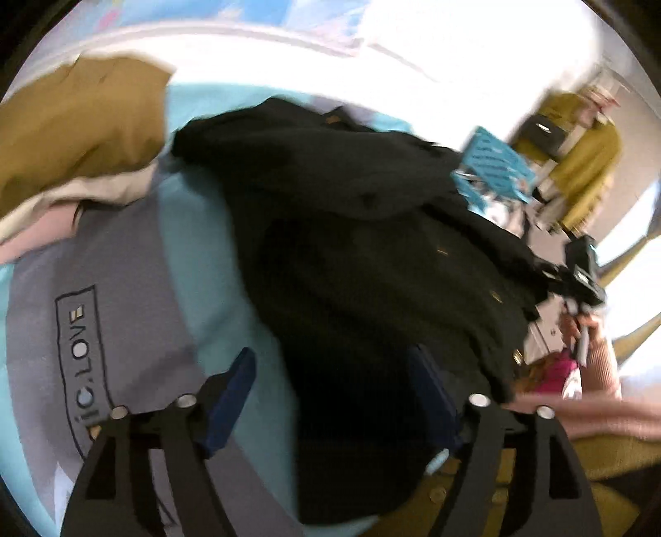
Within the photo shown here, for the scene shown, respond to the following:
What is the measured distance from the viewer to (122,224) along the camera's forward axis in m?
0.160

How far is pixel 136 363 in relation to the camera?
0.121 metres

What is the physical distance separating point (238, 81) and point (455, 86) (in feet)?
1.835

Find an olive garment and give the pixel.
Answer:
(74, 124)

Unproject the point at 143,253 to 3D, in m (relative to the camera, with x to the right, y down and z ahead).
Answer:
(-0.144, -0.023, 0.158)

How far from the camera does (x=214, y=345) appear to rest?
149 millimetres

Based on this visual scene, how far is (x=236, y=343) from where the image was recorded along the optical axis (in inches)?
6.13

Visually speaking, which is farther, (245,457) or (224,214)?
(224,214)

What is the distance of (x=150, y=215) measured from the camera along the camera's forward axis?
6.91 inches

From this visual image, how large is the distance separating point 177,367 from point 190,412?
91 millimetres

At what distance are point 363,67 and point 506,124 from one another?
0.777m

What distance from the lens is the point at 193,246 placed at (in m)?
0.179

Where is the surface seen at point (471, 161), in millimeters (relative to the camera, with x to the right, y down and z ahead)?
(521, -449, 762)

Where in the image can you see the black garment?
(372,256)

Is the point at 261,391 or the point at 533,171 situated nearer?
the point at 261,391

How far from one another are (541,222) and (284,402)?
1242 millimetres

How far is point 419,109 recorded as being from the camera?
528 millimetres

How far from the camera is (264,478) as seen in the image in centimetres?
11.4

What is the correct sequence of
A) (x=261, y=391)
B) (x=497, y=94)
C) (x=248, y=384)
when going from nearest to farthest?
(x=248, y=384) → (x=261, y=391) → (x=497, y=94)
